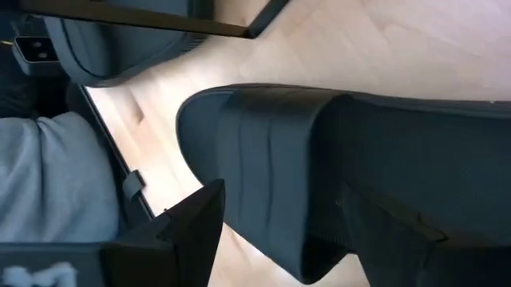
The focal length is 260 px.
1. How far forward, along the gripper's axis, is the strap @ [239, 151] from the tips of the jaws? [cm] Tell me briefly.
The along-axis distance from the fingertips to the strap @ [239, 151] works out to 6.5 cm.
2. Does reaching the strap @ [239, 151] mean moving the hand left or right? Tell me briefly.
To line up with the strap @ [239, 151], the gripper must shift left.
